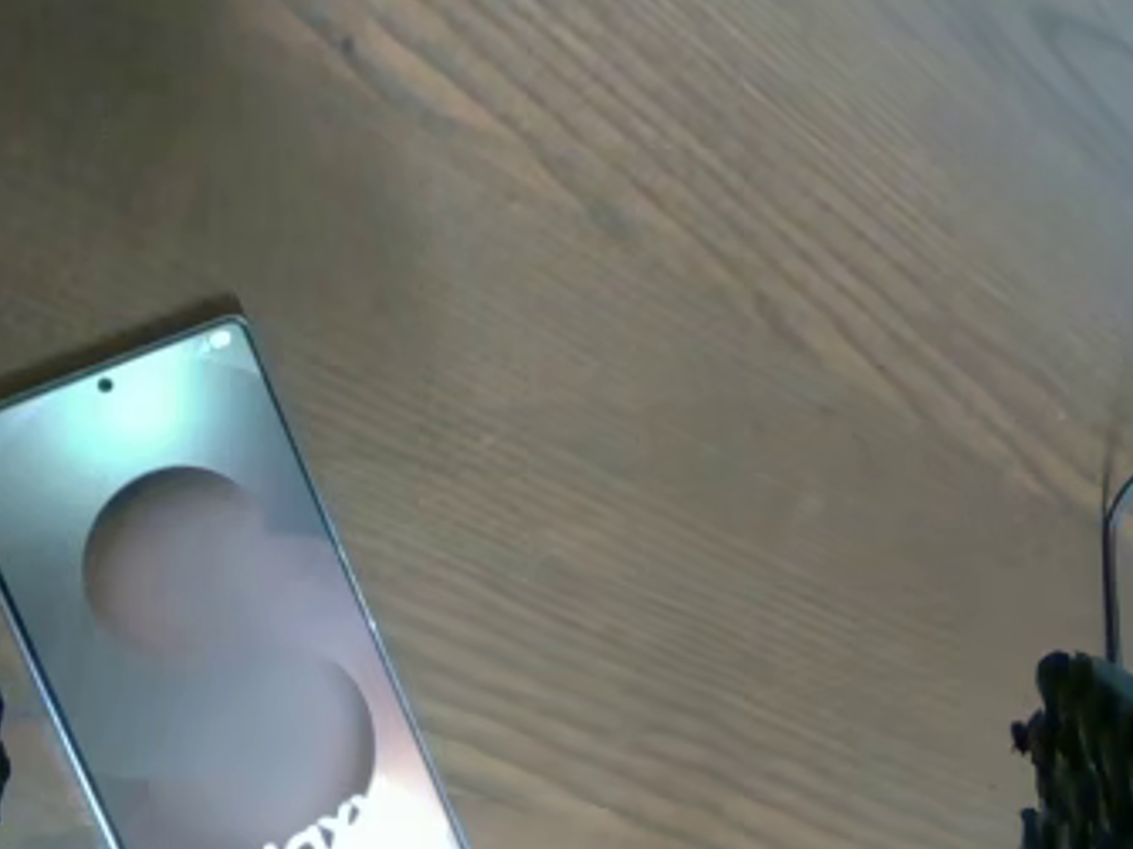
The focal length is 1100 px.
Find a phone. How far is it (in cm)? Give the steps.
Position in the image: (147, 522)
Endpoints: (57, 722), (360, 594)
Apparent size = √((360 - 57)² + (722 - 594)²) = 329 px
Actual size ≈ 7.7 cm
Depth = focal length × actual size / apparent size = 1100 × 7.7 / 329 = 25.7 cm
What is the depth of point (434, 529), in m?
0.31
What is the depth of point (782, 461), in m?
0.40
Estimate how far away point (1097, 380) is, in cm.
54.1
